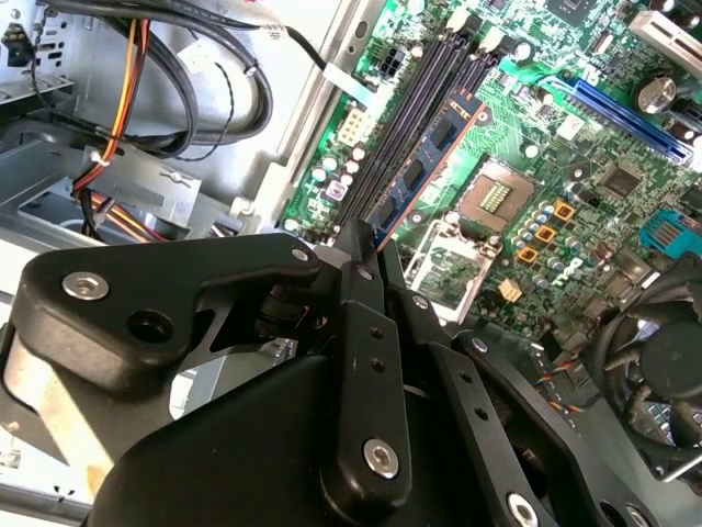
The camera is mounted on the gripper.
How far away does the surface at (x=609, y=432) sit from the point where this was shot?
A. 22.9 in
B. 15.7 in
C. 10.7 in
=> C. 10.7 in
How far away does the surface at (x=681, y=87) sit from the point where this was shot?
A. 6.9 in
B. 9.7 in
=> B. 9.7 in
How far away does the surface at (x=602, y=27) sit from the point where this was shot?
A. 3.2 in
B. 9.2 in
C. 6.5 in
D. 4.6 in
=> B. 9.2 in
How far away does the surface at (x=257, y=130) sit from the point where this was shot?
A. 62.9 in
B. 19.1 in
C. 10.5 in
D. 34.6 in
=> C. 10.5 in
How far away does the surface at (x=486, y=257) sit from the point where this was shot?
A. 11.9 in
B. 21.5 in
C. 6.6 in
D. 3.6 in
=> A. 11.9 in
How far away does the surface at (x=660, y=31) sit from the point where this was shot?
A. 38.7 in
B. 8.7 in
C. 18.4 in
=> B. 8.7 in
